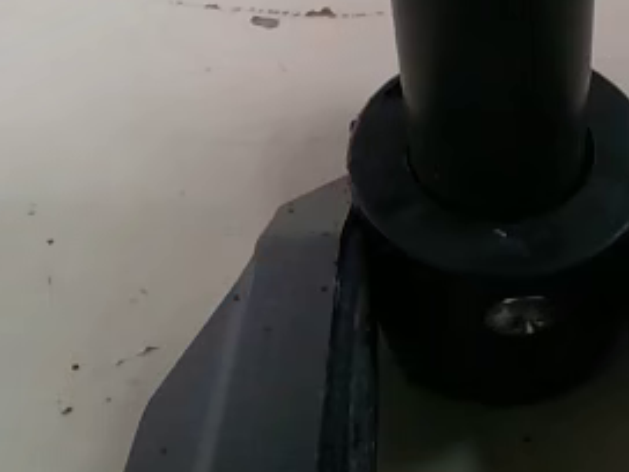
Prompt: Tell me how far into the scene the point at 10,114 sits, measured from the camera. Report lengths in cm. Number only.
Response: 13.0

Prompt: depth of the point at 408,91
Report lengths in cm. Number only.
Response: 7.6

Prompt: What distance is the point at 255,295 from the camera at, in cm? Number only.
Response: 7.4

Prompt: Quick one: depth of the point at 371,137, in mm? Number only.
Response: 85

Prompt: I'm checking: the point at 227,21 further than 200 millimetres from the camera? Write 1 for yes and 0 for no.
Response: 0

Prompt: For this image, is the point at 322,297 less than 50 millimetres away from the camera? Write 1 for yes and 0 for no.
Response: 0

